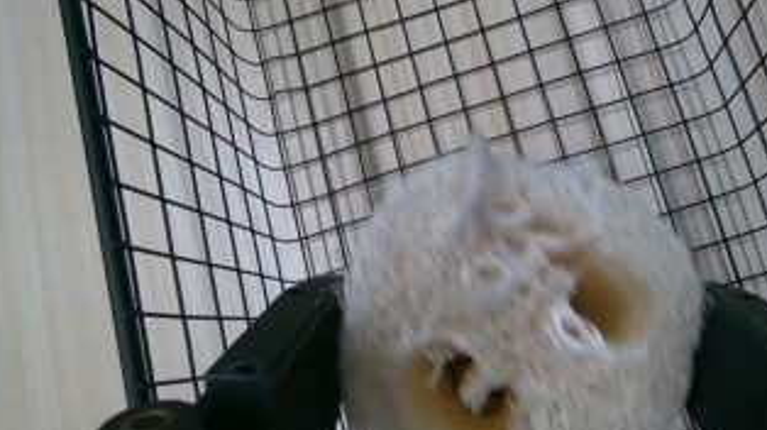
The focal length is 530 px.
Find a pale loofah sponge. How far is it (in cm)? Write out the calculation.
Position in the image: (523, 289)
Opposite edges: (345, 288), (684, 391)
Size in pixels = sqrt((684 - 345)^2 + (391 - 288)^2) = 354 px
True size ≈ 5.0 cm
Depth = focal length * true size / size in pixels = 530 * 5.0 / 354 = 7.5 cm
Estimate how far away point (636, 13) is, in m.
0.17
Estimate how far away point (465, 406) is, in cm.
7.5
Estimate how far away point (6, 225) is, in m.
0.19
